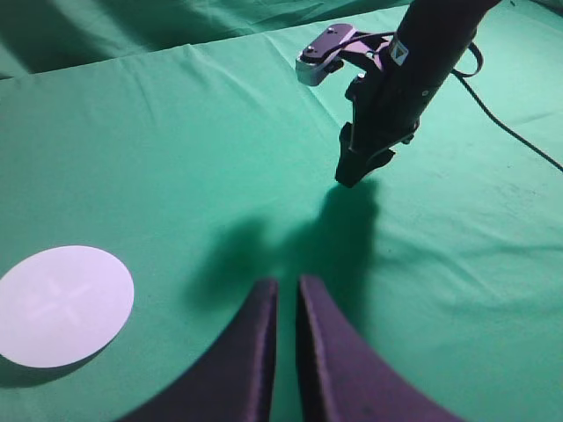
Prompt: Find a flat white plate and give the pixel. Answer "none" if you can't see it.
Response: (62, 303)

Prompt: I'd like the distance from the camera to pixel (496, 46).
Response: 70.3 cm

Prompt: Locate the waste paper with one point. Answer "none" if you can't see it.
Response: none

